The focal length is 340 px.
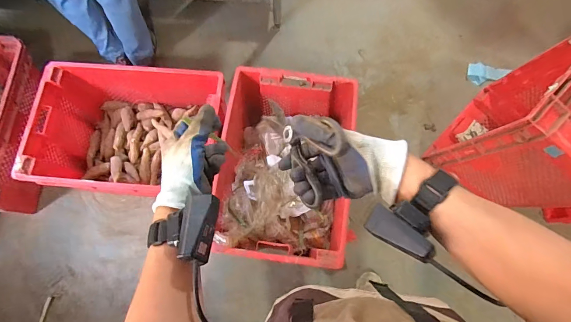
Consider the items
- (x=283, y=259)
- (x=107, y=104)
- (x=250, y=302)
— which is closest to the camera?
(x=283, y=259)

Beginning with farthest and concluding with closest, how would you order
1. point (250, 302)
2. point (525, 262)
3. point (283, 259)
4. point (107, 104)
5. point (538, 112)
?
point (107, 104) → point (250, 302) → point (283, 259) → point (538, 112) → point (525, 262)

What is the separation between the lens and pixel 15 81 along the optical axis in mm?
1255

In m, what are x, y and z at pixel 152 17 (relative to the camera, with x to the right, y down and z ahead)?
(-0.603, -0.646, 1.540)

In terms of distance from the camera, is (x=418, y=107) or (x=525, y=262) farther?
(x=418, y=107)

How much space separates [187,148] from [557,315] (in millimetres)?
386

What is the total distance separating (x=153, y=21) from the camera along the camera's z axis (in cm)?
152.6

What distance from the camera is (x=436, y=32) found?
160.0 cm

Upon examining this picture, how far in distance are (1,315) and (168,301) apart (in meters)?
1.507

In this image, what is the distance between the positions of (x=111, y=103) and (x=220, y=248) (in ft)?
2.870

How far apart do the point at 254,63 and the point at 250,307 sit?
3.439 feet

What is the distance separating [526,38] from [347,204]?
4.564ft

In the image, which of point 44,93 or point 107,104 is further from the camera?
point 107,104

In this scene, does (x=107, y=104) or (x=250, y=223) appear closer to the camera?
(x=250, y=223)

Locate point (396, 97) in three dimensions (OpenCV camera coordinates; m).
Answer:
(0.499, -0.288, 1.539)

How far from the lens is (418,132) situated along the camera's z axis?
1.486 m

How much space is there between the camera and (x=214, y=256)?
49.30 inches

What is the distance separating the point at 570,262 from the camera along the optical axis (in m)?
0.272

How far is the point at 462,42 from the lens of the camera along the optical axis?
64.09 inches

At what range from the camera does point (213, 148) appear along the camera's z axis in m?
0.456

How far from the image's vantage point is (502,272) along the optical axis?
0.302m

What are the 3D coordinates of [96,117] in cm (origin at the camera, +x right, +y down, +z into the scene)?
(-82.2, -19.0, 148.3)

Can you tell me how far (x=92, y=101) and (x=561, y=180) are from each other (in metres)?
1.691
